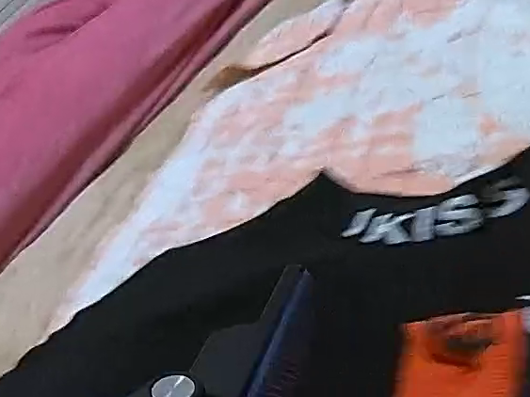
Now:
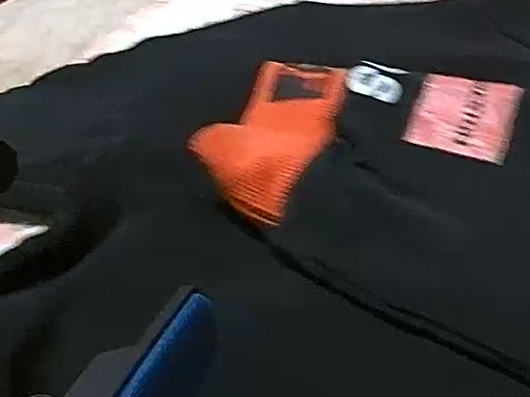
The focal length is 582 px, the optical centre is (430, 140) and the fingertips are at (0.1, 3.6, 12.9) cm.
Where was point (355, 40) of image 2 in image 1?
[209, 278]
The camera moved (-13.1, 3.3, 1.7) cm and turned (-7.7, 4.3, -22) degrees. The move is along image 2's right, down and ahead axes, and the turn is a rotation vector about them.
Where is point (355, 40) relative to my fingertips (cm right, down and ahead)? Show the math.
In image 1: (209, 278)
Lens distortion: too large to triangulate
Estimated depth ≈ 29.6 cm
Right of the camera = (x - centre x) * depth / focal length = (355 - 430) * 29.6 / 582 = -3.8 cm
Down from the camera = (y - centre y) * depth / focal length = (40 - 140) * 29.6 / 582 = -5.1 cm
Offset = (right, down, depth) - fingertips = (-3.8, -5.1, 29.6) - (0.1, 3.6, 12.9) = (-3.9, -8.7, 16.7) cm
Between the fingers? no
